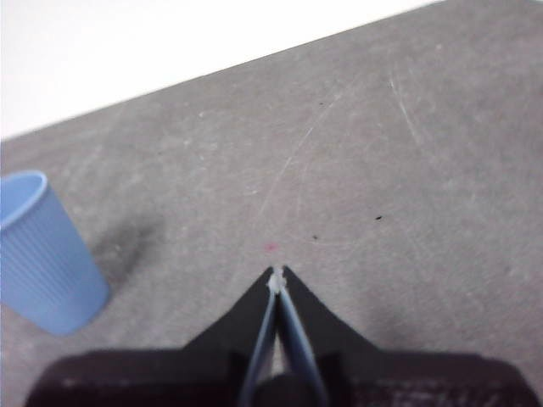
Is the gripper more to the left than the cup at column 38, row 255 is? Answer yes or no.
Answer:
No
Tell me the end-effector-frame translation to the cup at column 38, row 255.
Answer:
6.2 inches to the left, then 2.0 inches down, then 4.2 inches forward
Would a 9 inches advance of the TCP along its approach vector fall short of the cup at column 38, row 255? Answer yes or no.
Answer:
No
